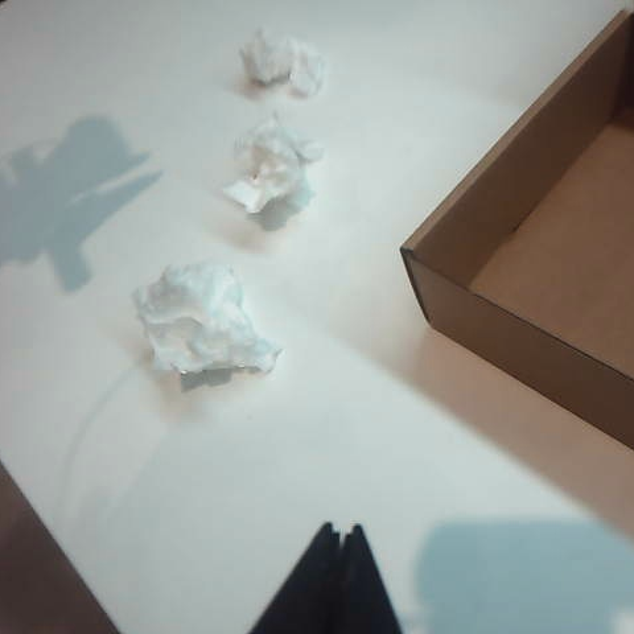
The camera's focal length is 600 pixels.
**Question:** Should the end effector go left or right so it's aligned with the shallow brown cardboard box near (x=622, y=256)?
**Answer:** right

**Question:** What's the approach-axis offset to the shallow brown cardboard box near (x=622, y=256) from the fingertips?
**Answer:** about 0.209 metres

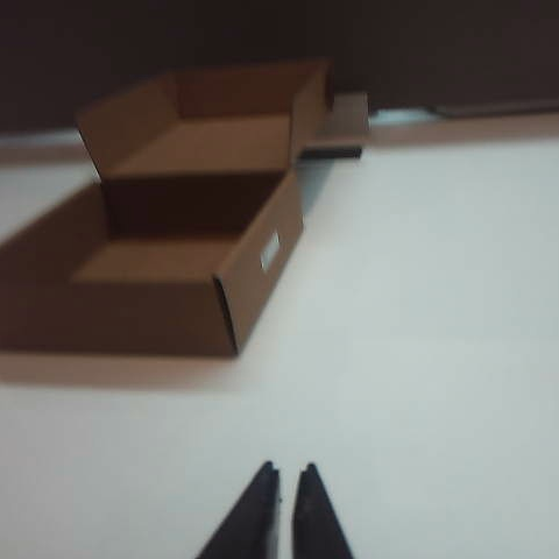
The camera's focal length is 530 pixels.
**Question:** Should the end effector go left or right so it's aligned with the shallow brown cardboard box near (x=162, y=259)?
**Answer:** left

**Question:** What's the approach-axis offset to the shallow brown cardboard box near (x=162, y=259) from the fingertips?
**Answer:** about 0.358 metres

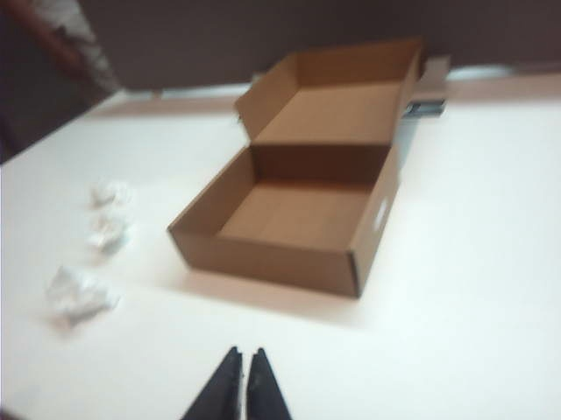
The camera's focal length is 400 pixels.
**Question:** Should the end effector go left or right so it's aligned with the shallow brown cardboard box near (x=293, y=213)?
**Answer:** right

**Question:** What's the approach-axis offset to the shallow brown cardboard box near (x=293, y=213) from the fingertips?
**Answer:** about 0.352 metres

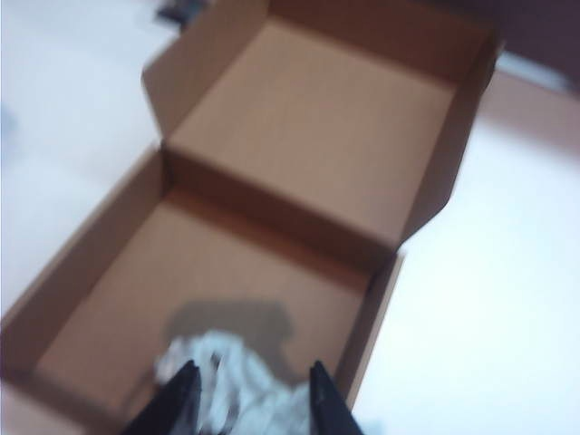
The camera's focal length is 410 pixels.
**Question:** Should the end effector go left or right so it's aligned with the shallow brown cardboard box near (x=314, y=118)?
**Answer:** right

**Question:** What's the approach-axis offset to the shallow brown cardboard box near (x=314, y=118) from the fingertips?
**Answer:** about 0.272 metres

